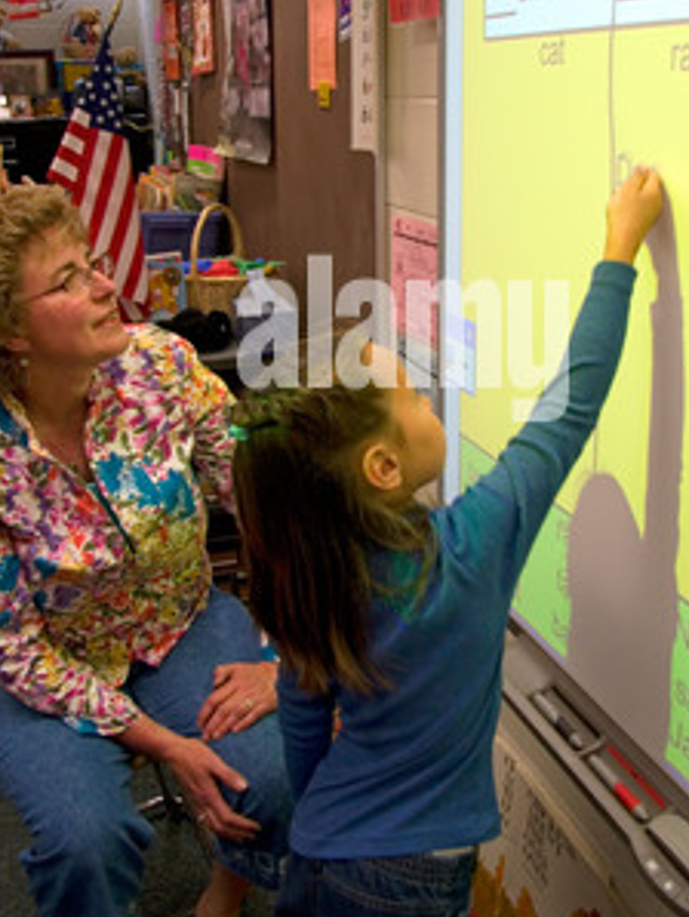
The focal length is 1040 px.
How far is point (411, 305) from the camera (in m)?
1.684
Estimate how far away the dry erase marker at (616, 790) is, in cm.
105.9
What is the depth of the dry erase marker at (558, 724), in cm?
117.7
